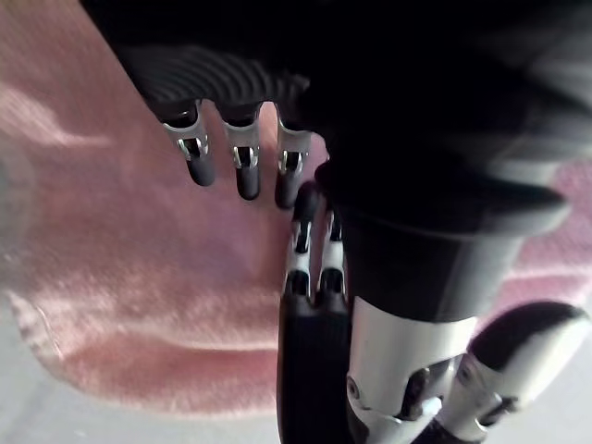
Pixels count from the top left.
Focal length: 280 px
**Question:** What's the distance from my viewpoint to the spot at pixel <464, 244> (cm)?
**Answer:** 5.7 cm

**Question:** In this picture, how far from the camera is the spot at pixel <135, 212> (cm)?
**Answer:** 17.4 cm

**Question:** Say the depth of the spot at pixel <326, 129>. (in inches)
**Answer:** 2.5 in

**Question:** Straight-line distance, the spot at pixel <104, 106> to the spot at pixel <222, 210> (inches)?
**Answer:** 3.4 in

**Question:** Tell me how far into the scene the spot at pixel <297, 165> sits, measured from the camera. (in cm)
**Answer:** 15.0 cm

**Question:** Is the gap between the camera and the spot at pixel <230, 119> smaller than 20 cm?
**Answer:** yes

